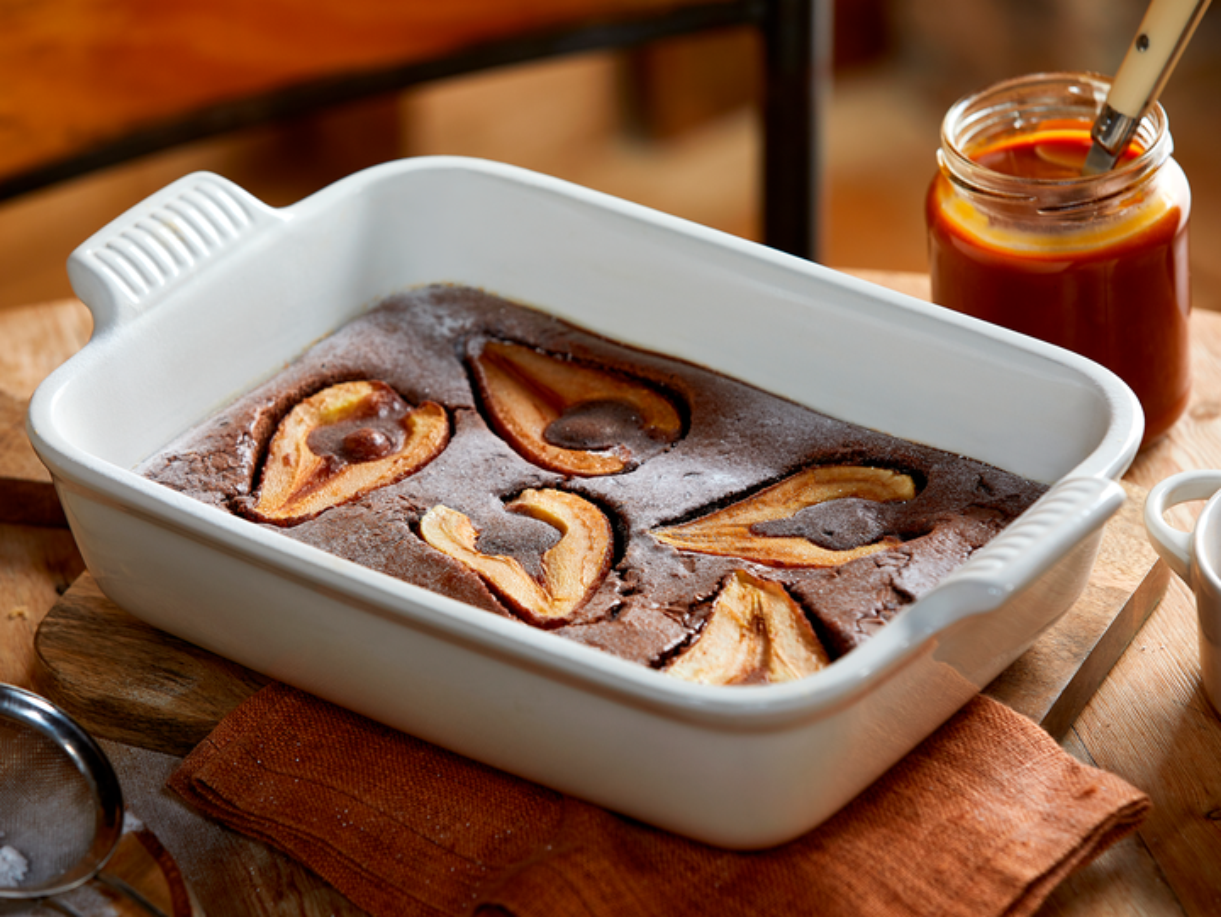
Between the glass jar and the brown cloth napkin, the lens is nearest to the brown cloth napkin.
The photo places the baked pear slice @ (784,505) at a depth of 61.8 centimeters.
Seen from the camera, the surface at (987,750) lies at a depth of 57.0 centimeters.
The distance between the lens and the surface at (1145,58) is 62.6 centimeters.
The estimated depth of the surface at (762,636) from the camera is 57.1 centimeters.
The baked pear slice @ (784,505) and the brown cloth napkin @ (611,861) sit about 11.9 centimeters from each other.
